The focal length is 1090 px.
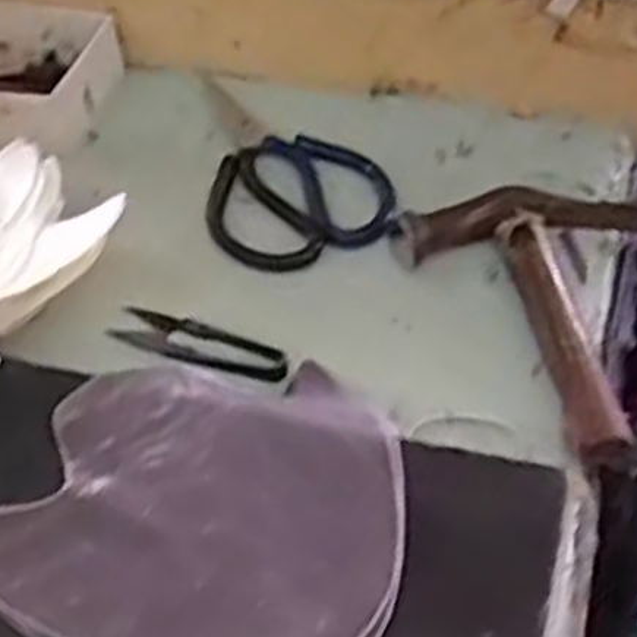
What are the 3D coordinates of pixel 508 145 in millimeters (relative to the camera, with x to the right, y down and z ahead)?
(115, -105, 668)

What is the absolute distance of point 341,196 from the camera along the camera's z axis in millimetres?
629

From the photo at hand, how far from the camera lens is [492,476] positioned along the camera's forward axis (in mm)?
465

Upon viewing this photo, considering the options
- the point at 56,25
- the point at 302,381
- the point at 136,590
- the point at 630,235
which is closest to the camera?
the point at 136,590

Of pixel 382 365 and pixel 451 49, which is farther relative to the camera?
pixel 451 49

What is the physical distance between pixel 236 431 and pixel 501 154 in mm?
273

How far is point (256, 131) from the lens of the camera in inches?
26.61

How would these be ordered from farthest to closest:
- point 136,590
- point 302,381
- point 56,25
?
1. point 56,25
2. point 302,381
3. point 136,590

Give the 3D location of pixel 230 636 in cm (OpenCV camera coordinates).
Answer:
(-3.4, 12.2, 41.7)

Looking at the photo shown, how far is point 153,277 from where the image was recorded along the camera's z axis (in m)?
0.62

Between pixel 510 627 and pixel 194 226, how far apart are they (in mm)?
301

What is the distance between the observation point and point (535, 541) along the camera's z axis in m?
0.44

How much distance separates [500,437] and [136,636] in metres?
0.20

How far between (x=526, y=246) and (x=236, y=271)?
6.17 inches

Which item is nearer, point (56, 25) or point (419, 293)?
point (419, 293)

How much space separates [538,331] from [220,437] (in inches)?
6.75

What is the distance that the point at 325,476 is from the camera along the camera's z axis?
0.47 meters

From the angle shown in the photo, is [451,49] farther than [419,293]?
Yes

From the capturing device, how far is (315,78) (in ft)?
2.36

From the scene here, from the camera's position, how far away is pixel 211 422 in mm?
491

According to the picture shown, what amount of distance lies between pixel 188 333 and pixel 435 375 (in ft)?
0.42

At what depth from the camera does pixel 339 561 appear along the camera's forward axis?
43.7 centimetres

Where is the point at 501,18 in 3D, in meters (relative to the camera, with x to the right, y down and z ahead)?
(0.107, -0.177, 0.649)
